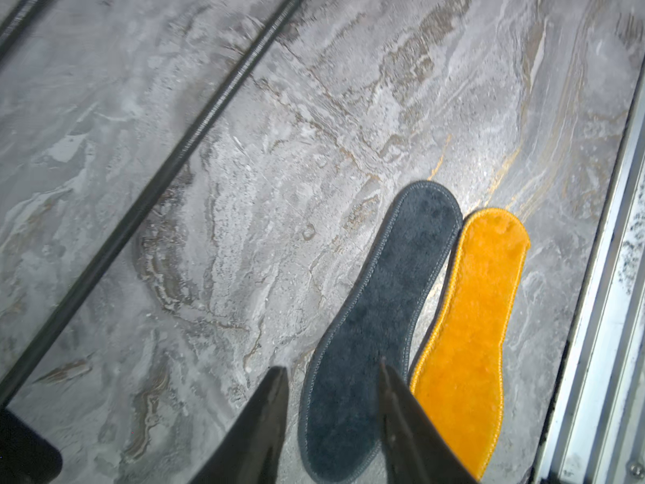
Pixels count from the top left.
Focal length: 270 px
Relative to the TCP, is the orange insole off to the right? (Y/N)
Y.
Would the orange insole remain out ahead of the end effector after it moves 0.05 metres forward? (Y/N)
Y.
